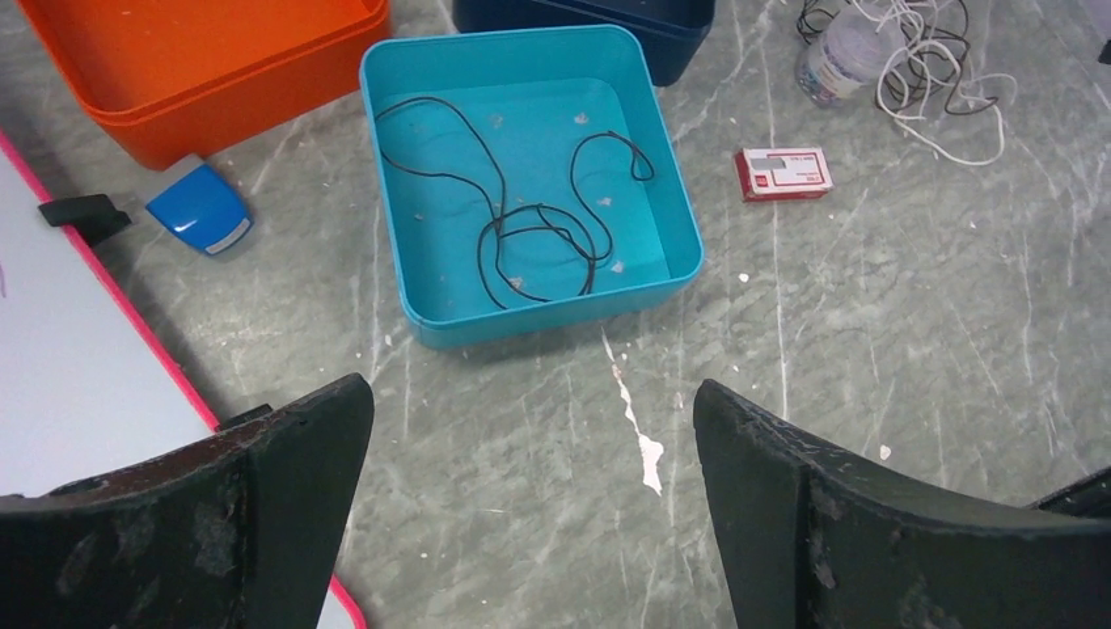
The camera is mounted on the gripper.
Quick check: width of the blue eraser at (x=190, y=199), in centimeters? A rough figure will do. 6 cm.
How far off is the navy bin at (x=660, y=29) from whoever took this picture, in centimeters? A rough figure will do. 39 cm.
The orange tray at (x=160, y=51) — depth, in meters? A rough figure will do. 0.37 m.
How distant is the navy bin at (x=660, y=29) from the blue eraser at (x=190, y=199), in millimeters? 320 mm.
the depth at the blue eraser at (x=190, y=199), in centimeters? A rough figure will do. 33 cm.
